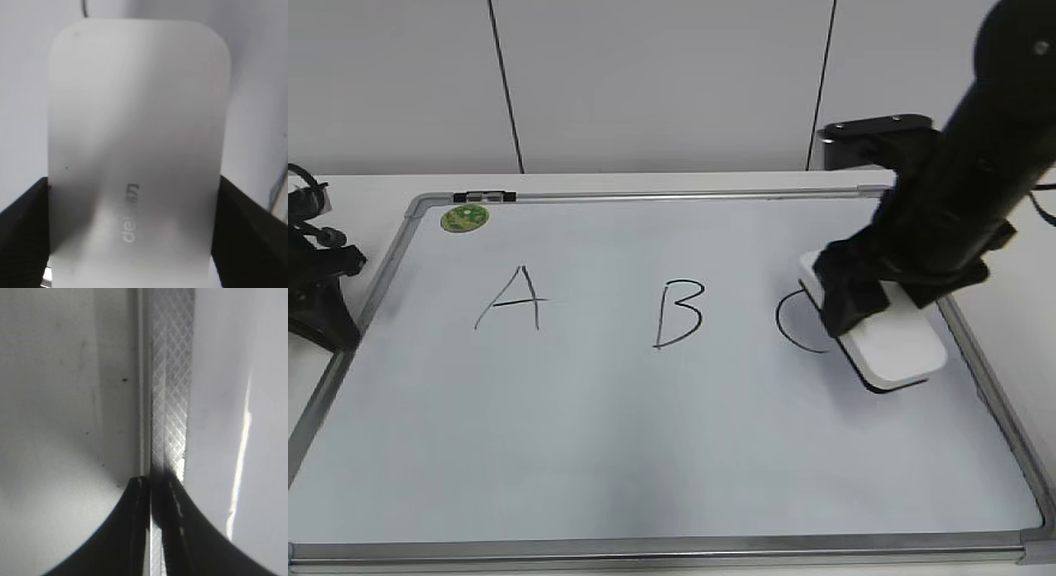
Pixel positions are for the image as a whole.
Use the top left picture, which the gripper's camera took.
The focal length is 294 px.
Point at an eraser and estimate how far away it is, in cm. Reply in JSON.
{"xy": [134, 150], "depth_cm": 10.0}
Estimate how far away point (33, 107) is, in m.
0.23
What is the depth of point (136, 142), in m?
0.10
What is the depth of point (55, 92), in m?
0.10
